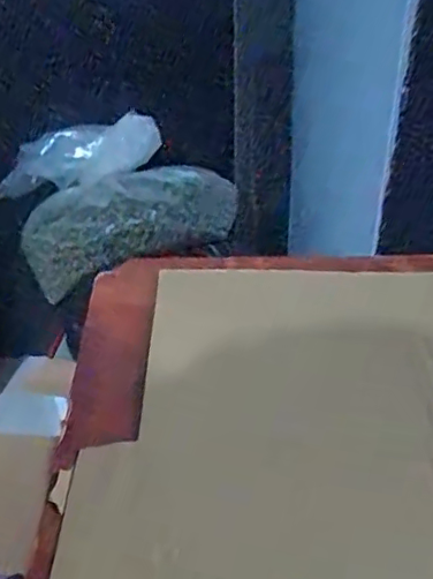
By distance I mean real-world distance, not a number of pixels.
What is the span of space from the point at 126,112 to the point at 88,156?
88mm

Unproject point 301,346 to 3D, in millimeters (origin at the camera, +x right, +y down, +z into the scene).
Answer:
(58, 39, 464)

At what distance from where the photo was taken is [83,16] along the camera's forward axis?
2.402ft

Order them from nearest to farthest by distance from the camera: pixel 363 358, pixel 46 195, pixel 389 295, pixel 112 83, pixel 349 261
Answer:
pixel 363 358 < pixel 389 295 < pixel 349 261 < pixel 112 83 < pixel 46 195

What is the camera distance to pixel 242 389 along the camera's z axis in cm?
44.8

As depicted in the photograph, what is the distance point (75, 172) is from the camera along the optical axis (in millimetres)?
974

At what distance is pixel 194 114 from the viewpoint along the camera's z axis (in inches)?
35.18

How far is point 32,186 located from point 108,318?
0.540 m

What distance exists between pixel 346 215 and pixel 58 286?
15.55 inches

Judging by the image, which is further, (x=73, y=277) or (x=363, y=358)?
(x=73, y=277)

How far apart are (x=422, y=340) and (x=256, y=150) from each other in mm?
514

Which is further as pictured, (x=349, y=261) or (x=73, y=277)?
(x=73, y=277)

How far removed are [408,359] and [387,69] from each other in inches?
8.92

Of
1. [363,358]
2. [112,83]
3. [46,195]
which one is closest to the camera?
[363,358]

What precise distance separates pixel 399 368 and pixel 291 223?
0.484 m

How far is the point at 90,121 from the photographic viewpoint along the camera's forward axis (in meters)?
0.925

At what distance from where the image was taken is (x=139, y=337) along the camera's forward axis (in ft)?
1.612

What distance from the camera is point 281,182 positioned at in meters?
0.960

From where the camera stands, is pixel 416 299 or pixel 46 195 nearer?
pixel 416 299

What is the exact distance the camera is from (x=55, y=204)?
0.969 metres

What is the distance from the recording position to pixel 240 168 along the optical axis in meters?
0.963

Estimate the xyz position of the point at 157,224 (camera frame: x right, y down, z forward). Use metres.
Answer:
(-0.078, -0.085, 0.897)

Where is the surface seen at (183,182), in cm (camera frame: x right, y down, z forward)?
(-4.5, -14.6, 94.1)
